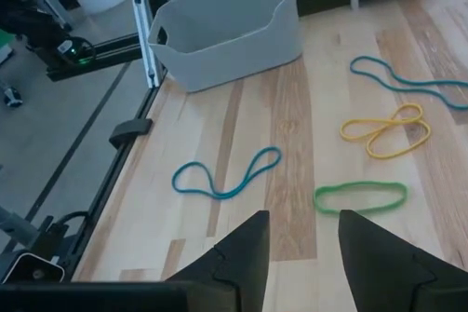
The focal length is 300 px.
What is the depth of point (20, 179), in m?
1.97
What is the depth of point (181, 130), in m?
0.38
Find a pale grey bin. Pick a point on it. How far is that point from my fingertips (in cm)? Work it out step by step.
Where the fingertips would meet: pixel (306, 221), depth ≈ 10.9 cm
Pale grey bin: pixel (245, 47), depth ≈ 36.7 cm
Forward = object depth − fingertip depth = 36.7 − 10.9 = 25.8 cm
Right of the fingertips ≈ -4.9 cm
Down from the fingertips ≈ -16.8 cm
Distance = √(forward² + right² + down²) = √(25.8² + (-4.9)² + (-16.8)²) = 31.2 cm
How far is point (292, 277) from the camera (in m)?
0.22
